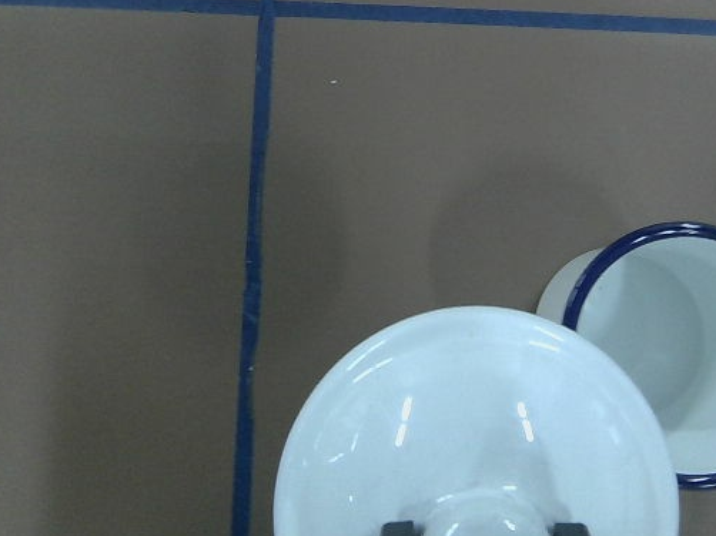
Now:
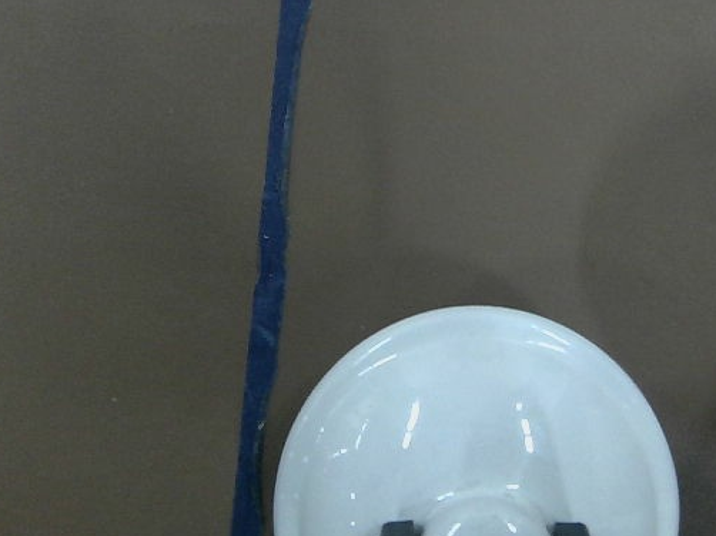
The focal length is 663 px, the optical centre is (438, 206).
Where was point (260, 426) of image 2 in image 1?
[248, 368]
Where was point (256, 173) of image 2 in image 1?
[241, 226]
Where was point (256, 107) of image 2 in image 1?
[240, 188]
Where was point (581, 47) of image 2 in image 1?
[424, 146]
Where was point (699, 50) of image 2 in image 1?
[491, 145]
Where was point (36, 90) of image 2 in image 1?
[114, 184]
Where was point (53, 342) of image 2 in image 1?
[129, 326]
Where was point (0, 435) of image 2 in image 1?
[101, 380]
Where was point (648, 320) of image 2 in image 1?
[466, 299]
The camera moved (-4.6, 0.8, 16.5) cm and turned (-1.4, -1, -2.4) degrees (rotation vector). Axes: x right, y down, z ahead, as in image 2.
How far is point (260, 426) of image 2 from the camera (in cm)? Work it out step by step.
In image 1: (248, 368)
Lens distortion: small
Corrected for the turn = (248, 368) rotated by (1.4, 1, 2.4) degrees = (255, 342)
Shift in y = 342 - 426 = -84 px
Pixels from centre = 342 - 206 = 136 px
Depth = (focal length × move down - pixels from centre × move ahead) / shift = (663 × 0.8 - 136 × 16.5) / (-84) = (530.4 - 2244) / (-84) = -1713.6 / (-84) = 20.4 cm
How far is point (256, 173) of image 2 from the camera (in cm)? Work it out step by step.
In image 1: (241, 226)
Lens distortion: small
Corrected for the turn = (241, 226) rotated by (1.4, 1, 2.4) degrees = (253, 202)
Shift in y = 202 - 173 = 29 px
Pixels from centre = 202 - 206 = -4 px
Depth = (focal length × move down - pixels from centre × move ahead) / shift = (663 × 0.8 - (-4) × 16.5) / 29 = (530.4 - (-66)) / 29 = 596.4 / 29 = 20.6 cm
